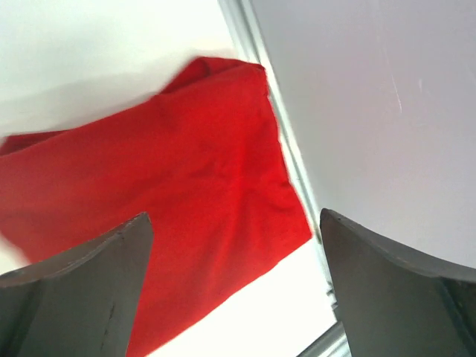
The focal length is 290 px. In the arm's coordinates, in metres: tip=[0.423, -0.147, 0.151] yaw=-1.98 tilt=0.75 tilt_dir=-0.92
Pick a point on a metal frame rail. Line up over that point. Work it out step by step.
Metal frame rail: pixel (249, 52)
Spot straight below the gripper: (173, 164)
Offset right in the picture: about 0.091 m
Offset up in the picture: about 0.110 m
Picture right, in the arm's axes = (cos(yaw), sin(yaw)) = (cos(-1.98), sin(-1.98)) = (-0.398, -0.917)
Picture up, in the arm's axes = (-sin(yaw), cos(yaw)) = (0.917, -0.398)
Move = offset right * picture right + offset up * picture up = 0.091 * (-0.398, -0.917) + 0.110 * (0.917, -0.398) = (0.065, -0.127) m
Target = tip + move = (0.423, -0.147) + (0.065, -0.127) = (0.488, -0.274) m
Length of the move = sqrt(0.065^2 + (-0.127)^2) = 0.143 m
Lined up to begin with (within 0.02 m)? 0.143 >= 0.02, so no
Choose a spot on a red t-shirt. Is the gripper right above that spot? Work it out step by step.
Red t-shirt: pixel (171, 193)
Spot straight below the gripper: (173, 164)
Offset right in the picture: about -0.004 m
Offset up in the picture: about -0.029 m
Picture right, in the arm's axes = (cos(yaw), sin(yaw)) = (cos(-1.98), sin(-1.98)) = (-0.398, -0.917)
Picture up, in the arm's axes = (-sin(yaw), cos(yaw)) = (0.917, -0.398)
Move = offset right * picture right + offset up * picture up = -0.004 * (-0.398, -0.917) + (-0.029) * (0.917, -0.398) = (-0.025, 0.015) m
Target = tip + move = (0.423, -0.147) + (-0.025, 0.015) = (0.398, -0.132) m
Length of the move = sqrt((-0.025)^2 + 0.015^2) = 0.029 m
Lined up (within 0.02 m)? 0.029 >= 0.02, so no
